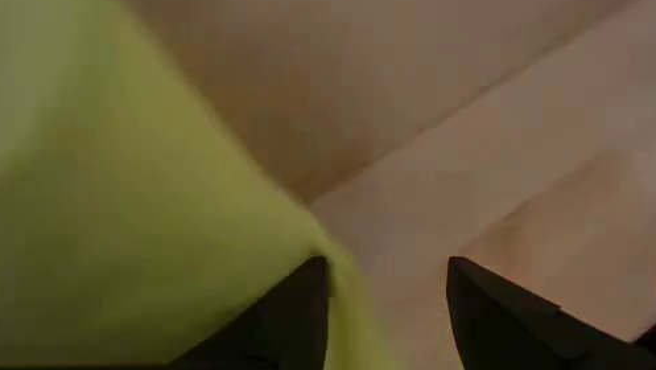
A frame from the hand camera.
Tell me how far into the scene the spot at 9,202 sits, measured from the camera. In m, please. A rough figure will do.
0.08 metres
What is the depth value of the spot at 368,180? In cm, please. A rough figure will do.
12 centimetres
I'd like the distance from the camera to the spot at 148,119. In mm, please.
84 millimetres
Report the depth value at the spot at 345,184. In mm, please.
118 millimetres
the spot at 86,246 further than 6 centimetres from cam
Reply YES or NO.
YES
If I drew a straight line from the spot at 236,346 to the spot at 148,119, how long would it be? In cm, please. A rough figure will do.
5 centimetres
